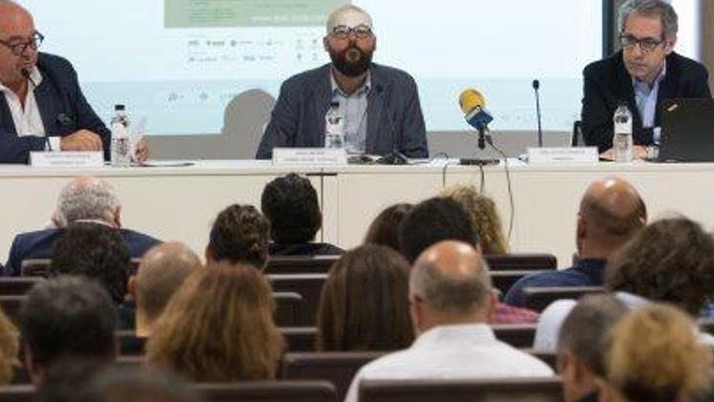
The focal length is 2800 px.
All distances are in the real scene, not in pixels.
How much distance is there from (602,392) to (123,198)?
23.7 feet

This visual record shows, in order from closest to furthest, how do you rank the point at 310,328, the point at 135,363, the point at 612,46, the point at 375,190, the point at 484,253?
the point at 135,363 < the point at 310,328 < the point at 484,253 < the point at 375,190 < the point at 612,46

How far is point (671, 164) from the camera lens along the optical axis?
39.4 ft

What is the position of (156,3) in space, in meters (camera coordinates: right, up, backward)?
(-1.11, 1.09, -15.45)

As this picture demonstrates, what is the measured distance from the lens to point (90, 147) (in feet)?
39.7

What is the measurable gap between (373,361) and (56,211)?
4096mm

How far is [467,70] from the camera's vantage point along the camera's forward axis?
1567cm

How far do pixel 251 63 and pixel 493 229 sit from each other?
6117 mm

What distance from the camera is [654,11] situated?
13022mm

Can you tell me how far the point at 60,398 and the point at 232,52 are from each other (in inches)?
447

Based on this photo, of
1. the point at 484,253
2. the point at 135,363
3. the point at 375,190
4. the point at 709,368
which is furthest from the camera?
the point at 375,190

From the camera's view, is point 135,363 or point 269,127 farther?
point 269,127

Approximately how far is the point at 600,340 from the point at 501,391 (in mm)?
482

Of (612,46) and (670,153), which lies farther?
(612,46)

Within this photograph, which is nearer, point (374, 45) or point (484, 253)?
point (484, 253)

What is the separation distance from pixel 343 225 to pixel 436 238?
3.75 m

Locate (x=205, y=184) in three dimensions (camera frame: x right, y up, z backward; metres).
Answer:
(-0.64, 0.07, -11.92)

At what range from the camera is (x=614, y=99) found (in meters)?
13.2

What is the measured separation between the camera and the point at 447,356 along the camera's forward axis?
6.02 m

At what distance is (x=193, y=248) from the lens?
11.8m

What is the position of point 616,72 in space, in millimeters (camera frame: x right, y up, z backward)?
(1232, 609, -13306)

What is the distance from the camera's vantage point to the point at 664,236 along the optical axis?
21.8ft

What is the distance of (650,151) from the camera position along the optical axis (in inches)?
496
